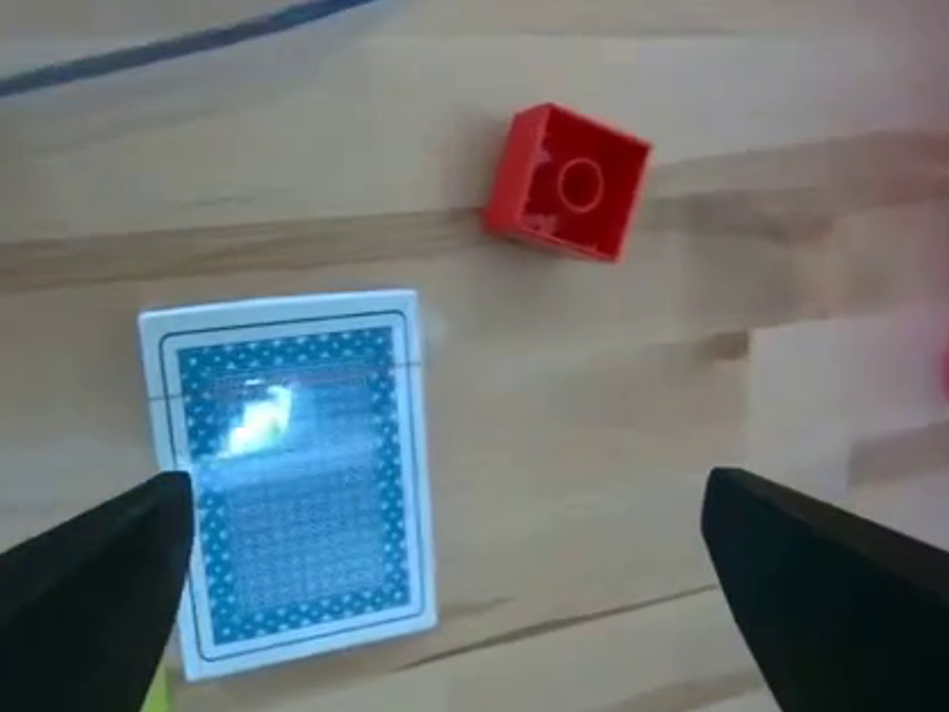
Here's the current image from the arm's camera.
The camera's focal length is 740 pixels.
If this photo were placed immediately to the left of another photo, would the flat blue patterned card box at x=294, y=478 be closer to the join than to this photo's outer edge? no
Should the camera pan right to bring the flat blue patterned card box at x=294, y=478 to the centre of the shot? no
